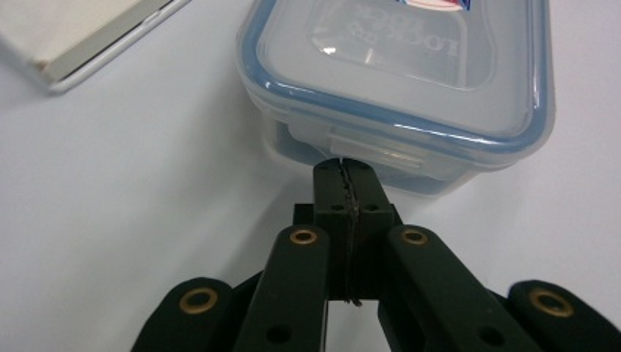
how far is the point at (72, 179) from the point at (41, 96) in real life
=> 46 millimetres.
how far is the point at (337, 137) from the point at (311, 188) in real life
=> 37 millimetres.
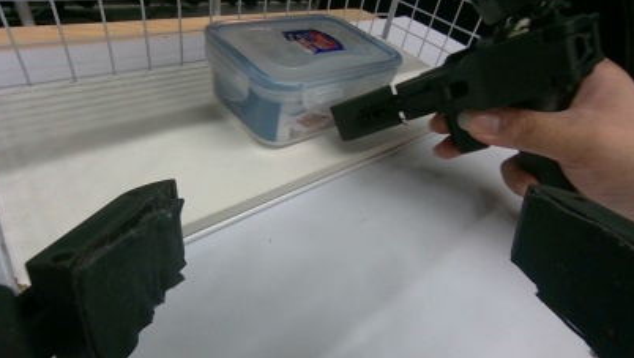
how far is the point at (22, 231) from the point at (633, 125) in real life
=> 290 millimetres.
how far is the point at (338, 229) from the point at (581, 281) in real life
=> 141 millimetres.
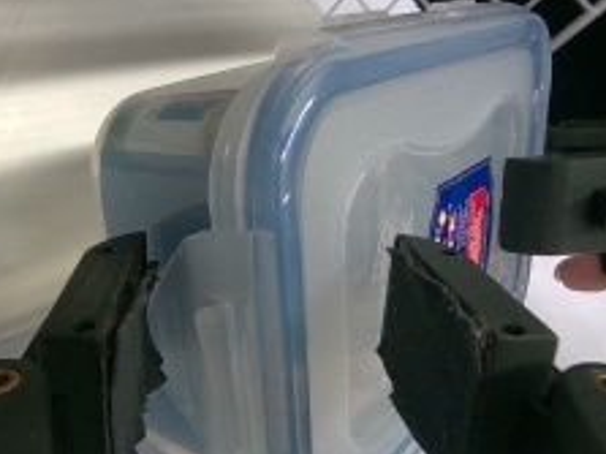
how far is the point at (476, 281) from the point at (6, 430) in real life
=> 67 millimetres.
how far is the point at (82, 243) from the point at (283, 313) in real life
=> 112 millimetres.
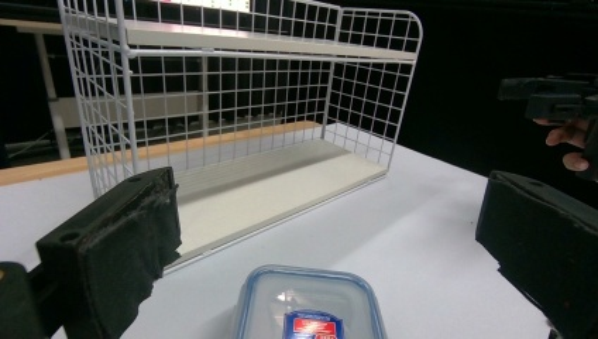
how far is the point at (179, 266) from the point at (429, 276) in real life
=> 248 millimetres.
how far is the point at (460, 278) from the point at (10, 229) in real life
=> 455 millimetres.
